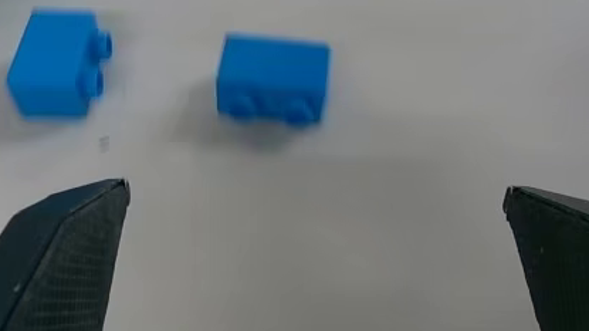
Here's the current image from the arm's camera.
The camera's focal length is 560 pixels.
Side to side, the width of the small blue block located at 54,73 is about 1.0 inches.
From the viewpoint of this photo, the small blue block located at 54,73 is 6.2 inches away.
